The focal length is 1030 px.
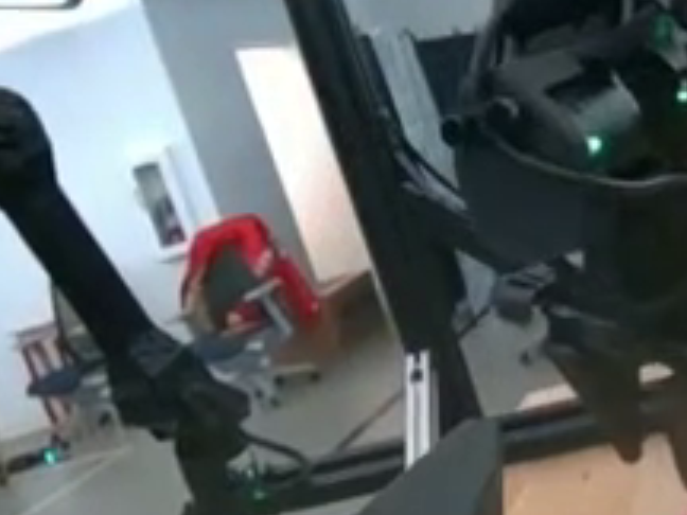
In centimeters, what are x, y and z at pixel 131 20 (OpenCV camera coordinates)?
(-99.0, -114.3, 526.3)

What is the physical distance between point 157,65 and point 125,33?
0.204 meters

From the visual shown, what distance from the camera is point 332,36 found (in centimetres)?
78.0

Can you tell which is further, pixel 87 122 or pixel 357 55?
pixel 87 122

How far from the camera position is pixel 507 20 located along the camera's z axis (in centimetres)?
43.8

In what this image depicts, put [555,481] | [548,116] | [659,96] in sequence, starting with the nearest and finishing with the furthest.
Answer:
[548,116], [659,96], [555,481]

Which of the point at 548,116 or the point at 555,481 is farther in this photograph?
the point at 555,481

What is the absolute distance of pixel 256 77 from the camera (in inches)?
214.78

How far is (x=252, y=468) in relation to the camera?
938 millimetres

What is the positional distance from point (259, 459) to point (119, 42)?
459.3cm

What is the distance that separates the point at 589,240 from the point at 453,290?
427 mm

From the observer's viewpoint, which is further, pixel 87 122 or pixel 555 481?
pixel 87 122

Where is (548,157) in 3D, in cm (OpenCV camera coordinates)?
(7.7, -3.7, 38.1)

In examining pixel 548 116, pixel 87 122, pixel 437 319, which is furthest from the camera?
pixel 87 122

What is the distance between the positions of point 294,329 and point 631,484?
15.696 feet

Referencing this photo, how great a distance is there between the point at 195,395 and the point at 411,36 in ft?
14.412

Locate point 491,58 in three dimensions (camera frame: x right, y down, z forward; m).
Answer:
(0.063, -0.083, 0.428)

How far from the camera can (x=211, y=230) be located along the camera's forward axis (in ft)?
17.674

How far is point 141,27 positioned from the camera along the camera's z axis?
17.334 feet

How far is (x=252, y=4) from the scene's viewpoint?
5.434 metres

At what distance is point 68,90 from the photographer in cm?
525.8

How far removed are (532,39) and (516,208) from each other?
0.259 feet

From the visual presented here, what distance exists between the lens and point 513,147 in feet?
1.279
